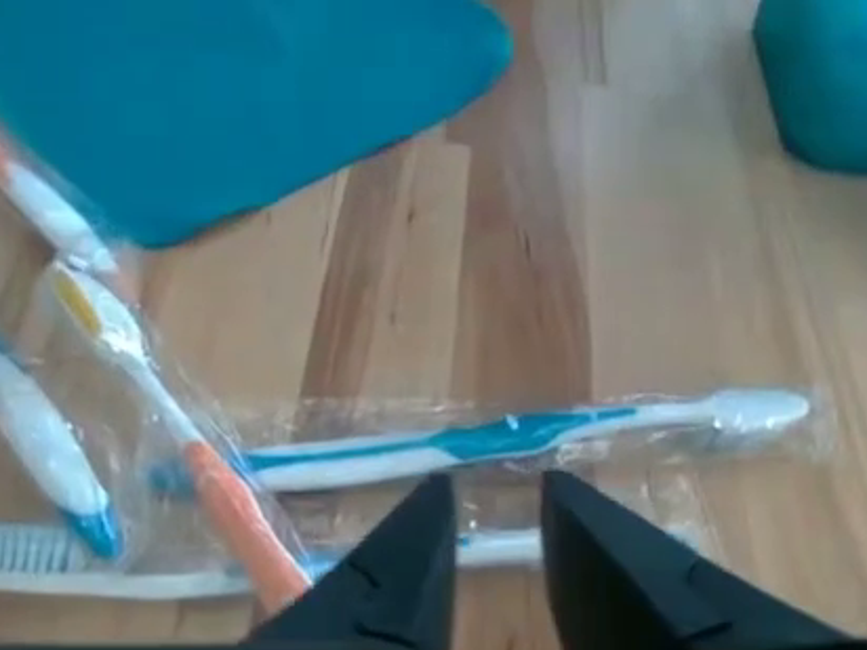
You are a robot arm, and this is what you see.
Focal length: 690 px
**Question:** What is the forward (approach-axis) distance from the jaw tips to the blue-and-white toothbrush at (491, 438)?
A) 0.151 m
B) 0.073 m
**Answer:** B) 0.073 m

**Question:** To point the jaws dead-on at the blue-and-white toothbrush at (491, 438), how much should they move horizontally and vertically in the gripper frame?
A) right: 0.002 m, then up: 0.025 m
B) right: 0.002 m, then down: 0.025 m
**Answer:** B) right: 0.002 m, then down: 0.025 m

